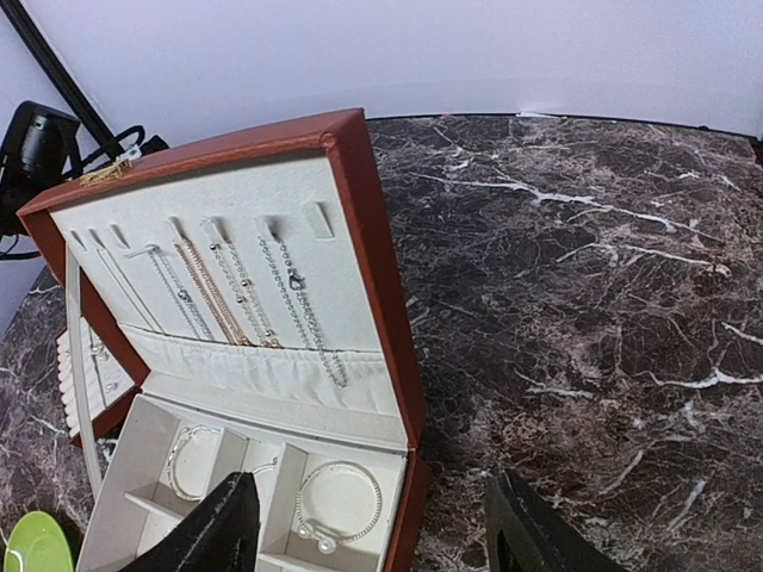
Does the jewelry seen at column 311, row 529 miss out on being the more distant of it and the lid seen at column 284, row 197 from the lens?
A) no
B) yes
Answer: A
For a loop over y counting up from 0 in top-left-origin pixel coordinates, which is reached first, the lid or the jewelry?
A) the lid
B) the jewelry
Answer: A
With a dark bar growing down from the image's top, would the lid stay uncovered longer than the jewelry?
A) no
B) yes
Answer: A
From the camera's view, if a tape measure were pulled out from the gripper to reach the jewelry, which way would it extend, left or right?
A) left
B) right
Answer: A
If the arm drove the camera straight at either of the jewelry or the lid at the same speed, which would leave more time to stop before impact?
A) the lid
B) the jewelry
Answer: B
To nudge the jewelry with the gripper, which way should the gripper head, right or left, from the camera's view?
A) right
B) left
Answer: B
